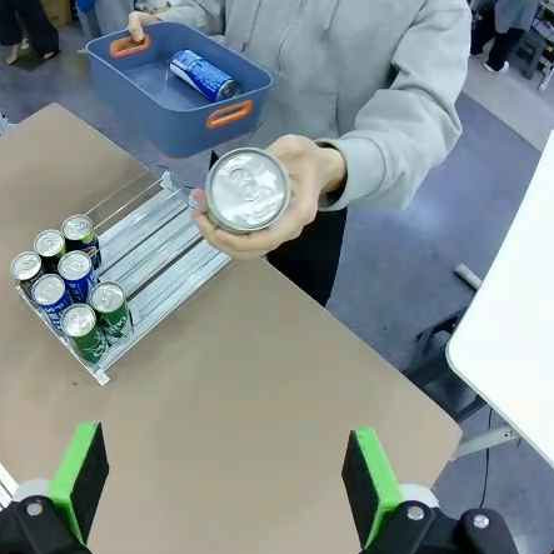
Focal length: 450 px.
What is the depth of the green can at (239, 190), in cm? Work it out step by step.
Real size ~ 6.9 cm
Opposite edges: (205, 193), (289, 187)
Apparent size = sqrt((289 - 205)**2 + (193 - 187)**2) = 84 px
Distance = focal length * real size / apparent size = 450 * 6.9 / 84 = 37.0 cm
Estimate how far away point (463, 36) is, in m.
0.515
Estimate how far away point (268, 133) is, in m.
0.761
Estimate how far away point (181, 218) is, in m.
0.869
